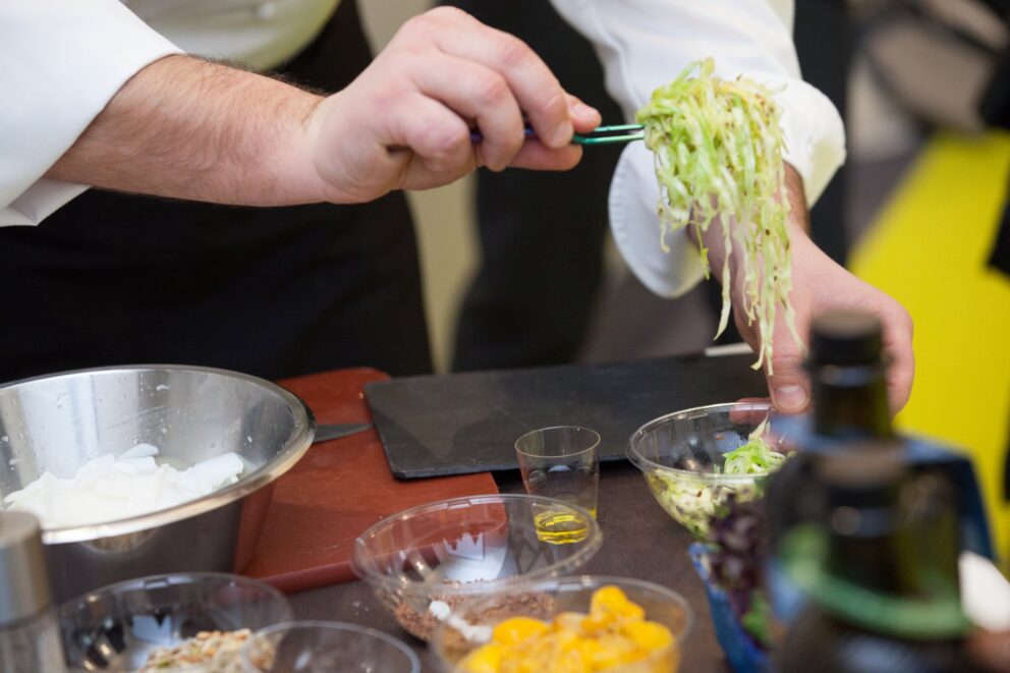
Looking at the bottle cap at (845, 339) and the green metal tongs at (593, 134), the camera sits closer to the bottle cap.
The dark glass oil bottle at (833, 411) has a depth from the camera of 71 centimeters.
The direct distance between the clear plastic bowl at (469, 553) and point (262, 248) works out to 50 centimeters.
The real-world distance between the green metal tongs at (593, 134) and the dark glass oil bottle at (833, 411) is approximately 37 centimeters.
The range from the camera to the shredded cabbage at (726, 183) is 105 centimeters.
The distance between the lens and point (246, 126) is 108 centimeters.
